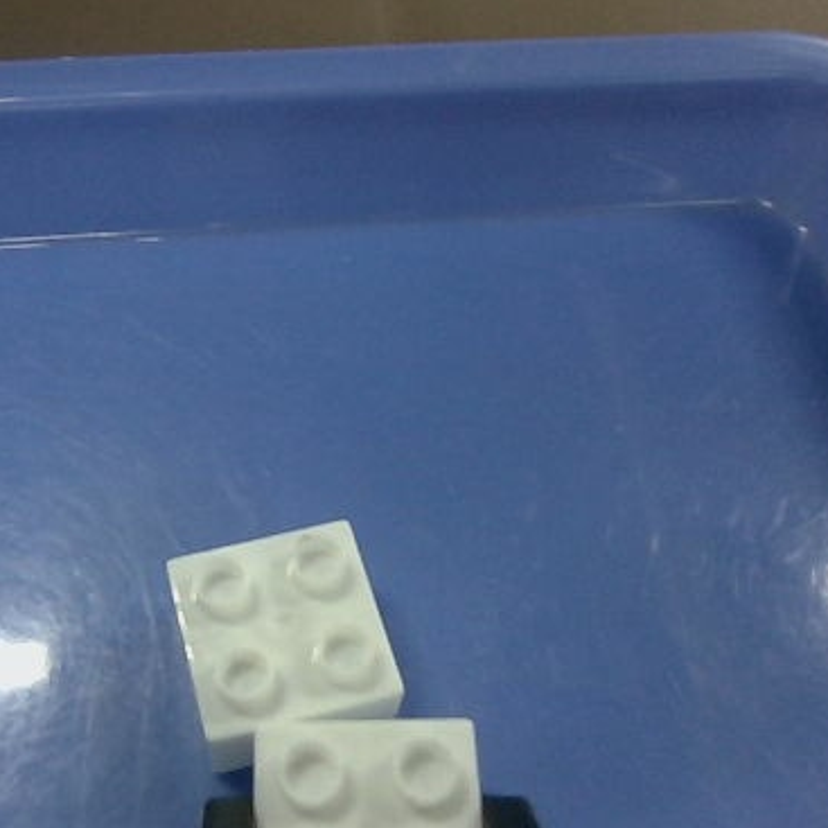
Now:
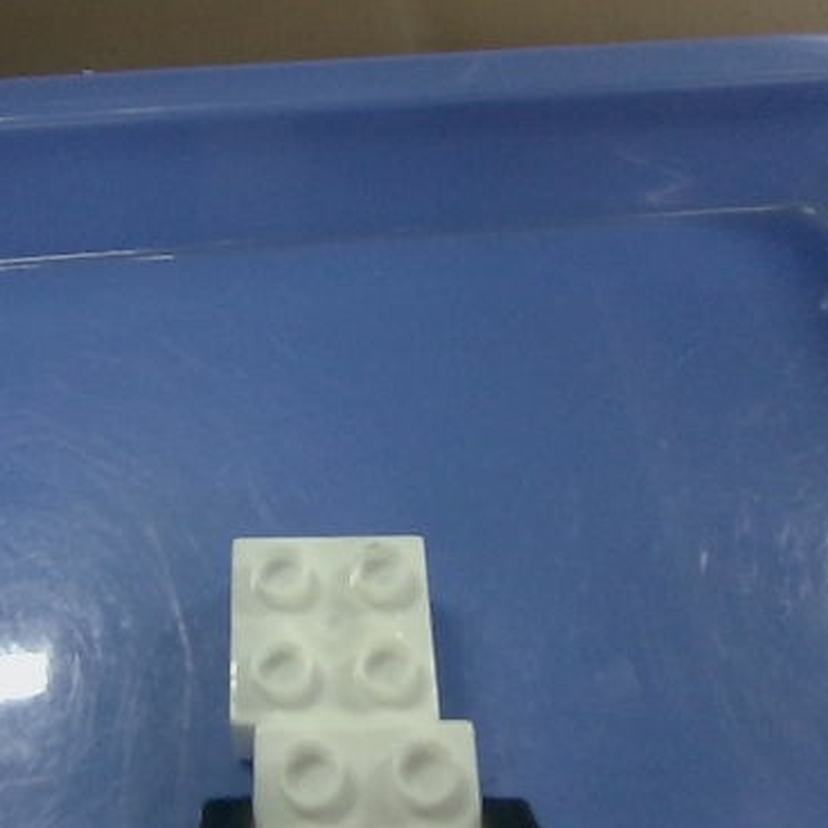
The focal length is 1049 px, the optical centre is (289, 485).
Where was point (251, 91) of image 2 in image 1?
[224, 78]
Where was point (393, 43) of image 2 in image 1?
[368, 35]
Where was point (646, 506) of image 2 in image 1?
[601, 488]
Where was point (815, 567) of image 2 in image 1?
[764, 549]
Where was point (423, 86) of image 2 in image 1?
[392, 76]
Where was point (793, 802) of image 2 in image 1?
[734, 772]
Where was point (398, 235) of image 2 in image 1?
[367, 222]
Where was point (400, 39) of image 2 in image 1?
[375, 31]
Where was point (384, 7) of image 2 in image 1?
out of view
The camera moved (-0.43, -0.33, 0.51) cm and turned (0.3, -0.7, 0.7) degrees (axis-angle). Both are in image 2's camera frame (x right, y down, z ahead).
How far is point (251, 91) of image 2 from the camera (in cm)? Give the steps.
Same point in image 1: (224, 78)
Lens distortion: small
With the camera's turn undone = (224, 78) rotated by (-0.3, 0.7, -0.7) degrees = (232, 85)
Parallax in x = 232 - 251 = -19 px
Pixels from centre = 232 - 289 = -57 px
Depth = (focal length * move right - pixels from centre * move ahead) / parallax = (1049 * (-0.43) - (-57) * 0.51) / (-19) = (-451.07 - (-29.07)) / (-19) = -422 / (-19) = 22.2 cm
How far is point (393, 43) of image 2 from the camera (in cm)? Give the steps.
Same point in image 1: (368, 35)
Lens distortion: small
With the camera's turn undone = (368, 35) rotated by (-0.3, 0.7, -0.7) degrees = (375, 40)
Parallax in x = 375 - 393 = -18 px
Pixels from centre = 375 - 289 = 86 px
Depth = (focal length * move right - pixels from centre * move ahead) / parallax = (1049 * (-0.43) - 86 * 0.51) / (-18) = (-451.07 - 43.86) / (-18) = -494.93 / (-18) = 27.5 cm
